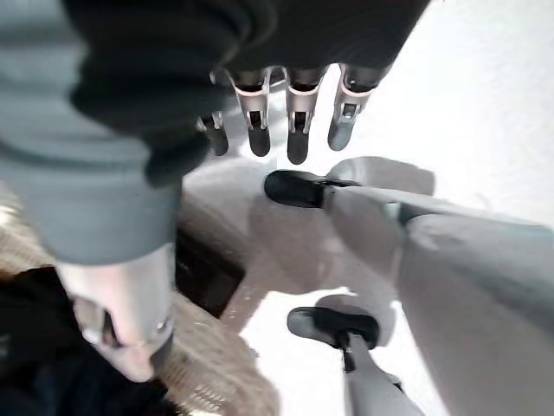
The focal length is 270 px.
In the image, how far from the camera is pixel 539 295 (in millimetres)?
87

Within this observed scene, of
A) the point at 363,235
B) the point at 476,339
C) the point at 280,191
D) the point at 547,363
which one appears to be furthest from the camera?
the point at 280,191

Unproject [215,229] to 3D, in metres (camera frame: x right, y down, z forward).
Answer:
(-0.104, 0.018, 0.580)

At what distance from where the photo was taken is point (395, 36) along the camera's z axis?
0.229 ft

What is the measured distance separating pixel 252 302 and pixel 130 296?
52.6 cm

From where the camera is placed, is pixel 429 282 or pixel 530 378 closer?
pixel 530 378

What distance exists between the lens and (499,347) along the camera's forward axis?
0.095 meters

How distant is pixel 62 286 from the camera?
0.852ft

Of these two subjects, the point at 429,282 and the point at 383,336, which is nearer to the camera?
the point at 429,282

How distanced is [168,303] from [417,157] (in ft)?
1.818

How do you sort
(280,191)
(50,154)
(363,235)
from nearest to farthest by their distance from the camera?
(50,154)
(363,235)
(280,191)

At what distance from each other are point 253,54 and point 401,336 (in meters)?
0.646

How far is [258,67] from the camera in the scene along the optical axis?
0.251 ft

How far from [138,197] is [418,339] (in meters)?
0.153

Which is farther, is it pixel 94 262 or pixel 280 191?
pixel 280 191

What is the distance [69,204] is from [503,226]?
0.564ft

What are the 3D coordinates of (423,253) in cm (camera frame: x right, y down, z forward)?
(8.4, 1.7, 14.5)

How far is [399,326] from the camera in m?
0.572

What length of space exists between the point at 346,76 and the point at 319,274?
1.668ft

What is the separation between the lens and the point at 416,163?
1.734 feet

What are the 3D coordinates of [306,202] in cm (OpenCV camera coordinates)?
(8.1, -3.5, 51.8)

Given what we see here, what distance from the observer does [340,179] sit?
537 millimetres

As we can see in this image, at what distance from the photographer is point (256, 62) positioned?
0.074 m
